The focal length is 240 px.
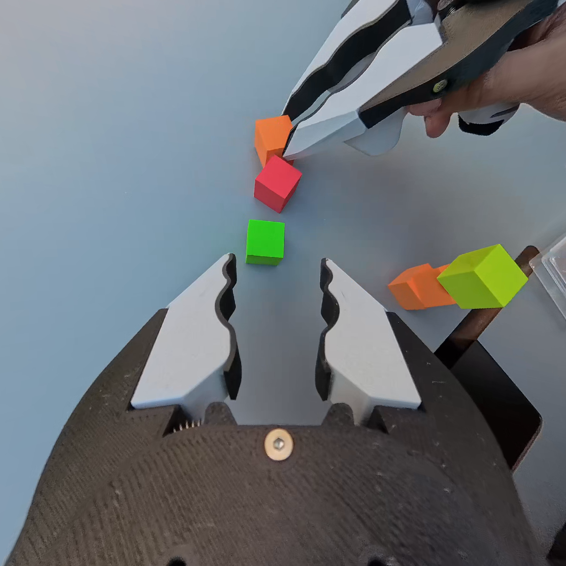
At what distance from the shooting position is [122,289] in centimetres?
16.6

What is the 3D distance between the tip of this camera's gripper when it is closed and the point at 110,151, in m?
0.15

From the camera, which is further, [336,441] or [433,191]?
[433,191]

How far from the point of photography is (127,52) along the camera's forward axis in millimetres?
190

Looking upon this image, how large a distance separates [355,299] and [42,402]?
19.9cm

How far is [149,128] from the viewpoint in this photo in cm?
18.5

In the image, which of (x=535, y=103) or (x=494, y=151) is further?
(x=494, y=151)

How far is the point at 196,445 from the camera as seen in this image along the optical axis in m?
0.05

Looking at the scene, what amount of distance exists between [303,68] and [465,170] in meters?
0.18

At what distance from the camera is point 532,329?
221mm

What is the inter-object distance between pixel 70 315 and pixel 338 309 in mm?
176

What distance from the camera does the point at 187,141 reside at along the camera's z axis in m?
0.19

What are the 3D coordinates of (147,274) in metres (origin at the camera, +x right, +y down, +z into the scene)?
(-0.097, -0.006, 0.170)

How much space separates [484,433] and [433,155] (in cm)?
25.6

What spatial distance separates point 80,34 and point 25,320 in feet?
0.72

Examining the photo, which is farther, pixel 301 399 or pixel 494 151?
pixel 494 151

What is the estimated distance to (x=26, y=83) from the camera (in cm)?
17.3

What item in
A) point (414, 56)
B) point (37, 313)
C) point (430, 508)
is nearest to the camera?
point (430, 508)

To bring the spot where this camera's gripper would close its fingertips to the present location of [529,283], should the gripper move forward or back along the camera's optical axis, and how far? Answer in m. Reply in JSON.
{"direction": "forward", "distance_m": 0.075}

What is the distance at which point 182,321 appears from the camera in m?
0.09

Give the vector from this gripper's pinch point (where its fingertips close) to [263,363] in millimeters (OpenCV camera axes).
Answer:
(-15, 74, 23)

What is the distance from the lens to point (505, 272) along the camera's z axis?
131 millimetres

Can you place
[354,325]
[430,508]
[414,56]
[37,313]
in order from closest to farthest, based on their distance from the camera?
[430,508], [354,325], [414,56], [37,313]

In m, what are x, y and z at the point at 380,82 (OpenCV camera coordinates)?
(0.049, -0.101, 0.119)

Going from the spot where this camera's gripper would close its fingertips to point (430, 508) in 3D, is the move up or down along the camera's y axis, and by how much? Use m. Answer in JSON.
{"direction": "down", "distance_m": 0.054}

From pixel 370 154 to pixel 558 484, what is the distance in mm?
319

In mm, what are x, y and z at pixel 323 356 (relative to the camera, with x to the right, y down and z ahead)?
(13, 24, 77)
